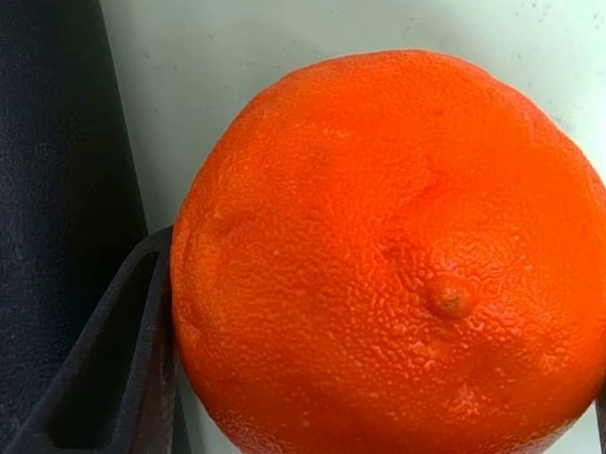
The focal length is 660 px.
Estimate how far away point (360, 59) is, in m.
0.095
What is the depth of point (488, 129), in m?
0.087
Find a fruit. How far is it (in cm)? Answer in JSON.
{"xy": [400, 246], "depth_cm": 8.0}
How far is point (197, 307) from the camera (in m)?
0.089
